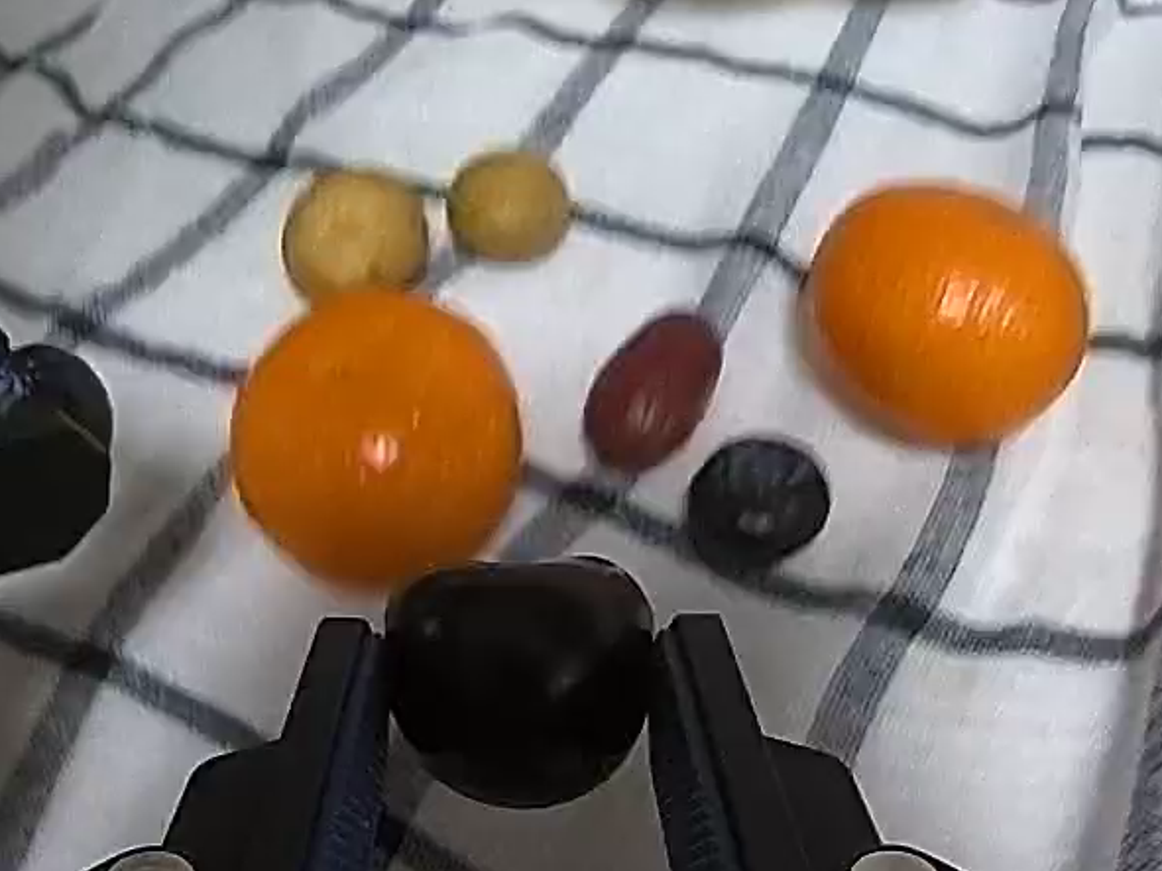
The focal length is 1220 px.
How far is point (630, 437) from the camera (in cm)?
19.0
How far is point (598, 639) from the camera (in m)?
0.117
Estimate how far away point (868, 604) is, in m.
0.172
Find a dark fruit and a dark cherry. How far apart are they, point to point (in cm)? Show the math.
Dark fruit: pixel (516, 671), depth: about 11.5 cm
Dark cherry: pixel (755, 502), depth: about 17.7 cm
Offset in the image plane: about 3.6 cm
Depth offset = 17.7 - 11.5 = 6.2 cm
Total distance = sqrt(offset in the image plane^2 + depth offset^2) = sqrt(3.6^2 + 6.2^2) = 7.2 cm
